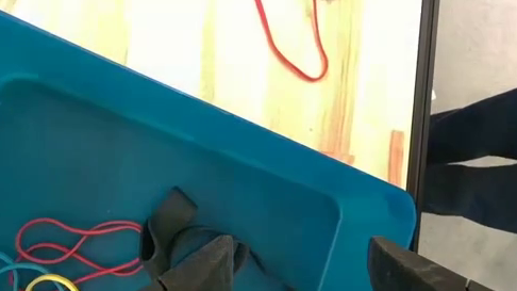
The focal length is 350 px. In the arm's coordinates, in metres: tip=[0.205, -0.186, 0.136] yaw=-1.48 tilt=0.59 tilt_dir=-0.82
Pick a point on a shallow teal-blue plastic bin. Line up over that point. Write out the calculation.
Shallow teal-blue plastic bin: at (66, 140)
Spot straight below the gripper: (196, 220)
Gap right in the image ~ -0.074 m
Gap up in the image ~ 0.048 m
Image right, in the arm's axes = (cos(yaw), sin(yaw)) = (cos(-1.48), sin(-1.48)) = (0.091, -0.996)
Image up, in the arm's axes = (-sin(yaw), cos(yaw)) = (0.996, 0.091)
Move = gap right * image right + gap up * image up = -0.074 * (0.091, -0.996) + 0.048 * (0.996, 0.091) = (0.041, 0.078) m
Goal = tip + move = (0.205, -0.186) + (0.041, 0.078) = (0.246, -0.108) m
Length of the move = sqrt(0.041**2 + 0.078**2) = 0.088 m
Lined up before the move (within 0.02 m)? 0.088 >= 0.02, so no
